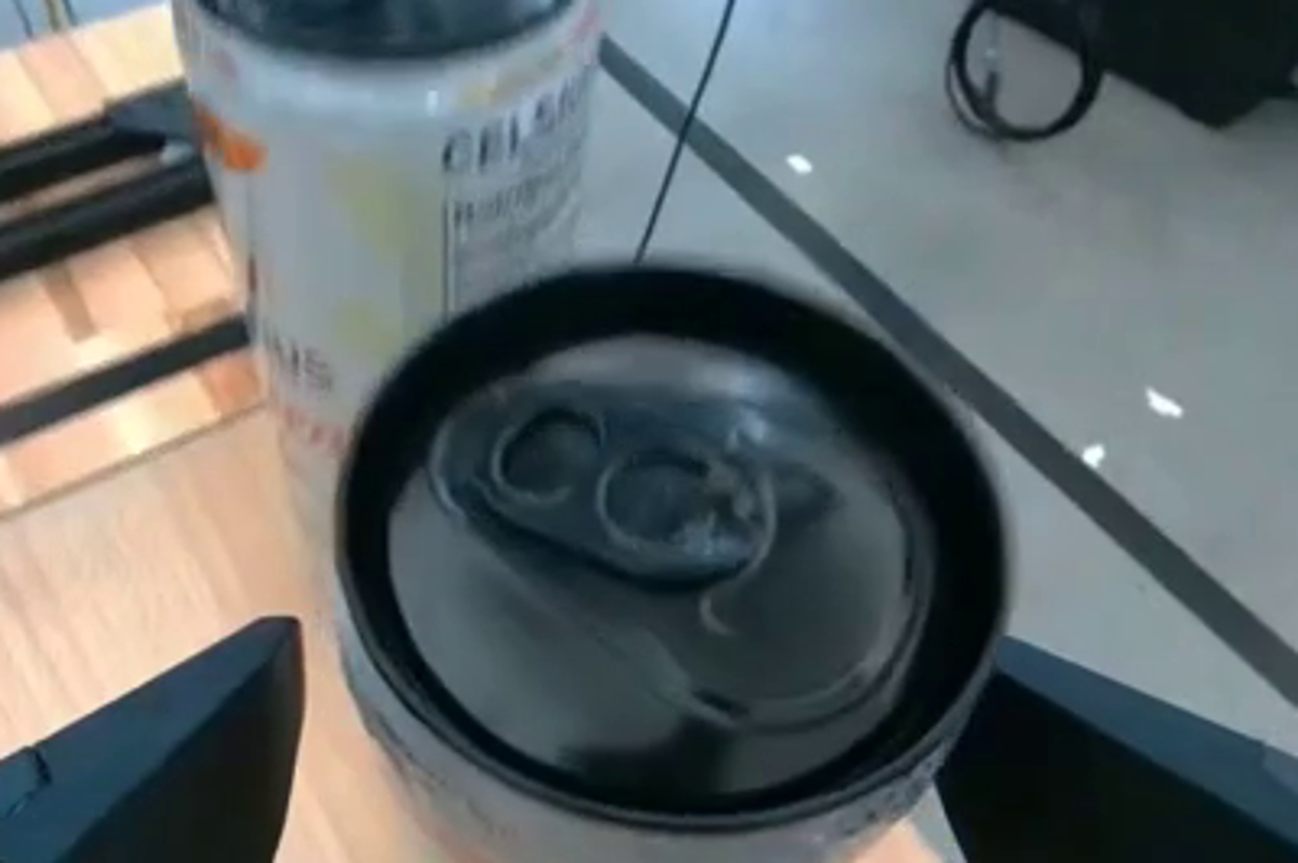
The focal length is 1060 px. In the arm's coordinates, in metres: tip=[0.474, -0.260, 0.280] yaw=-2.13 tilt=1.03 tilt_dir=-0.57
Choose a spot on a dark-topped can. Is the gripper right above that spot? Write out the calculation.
Dark-topped can: at (634, 647)
Going straight down, the gripper lands at: (623, 654)
Error right in the picture ≈ -0.001 m
Error up in the picture ≈ -0.013 m
Picture right, in the arm's axes = (cos(yaw), sin(yaw)) = (cos(-2.13), sin(-2.13)) = (-0.531, -0.848)
Picture up, in the arm's axes = (-sin(yaw), cos(yaw)) = (0.848, -0.531)
Move = error right · picture right + error up · picture up = -0.001 · (-0.531, -0.848) + (-0.013) · (0.848, -0.531) = (-0.010, 0.008) m
Goal = tip + move = (0.474, -0.260) + (-0.010, 0.008) = (0.464, -0.252) m
Length of the move = √((-0.010)² + 0.008²) = 0.013 m
Lined up (within 0.02 m)? 0.013 < 0.02, so yes
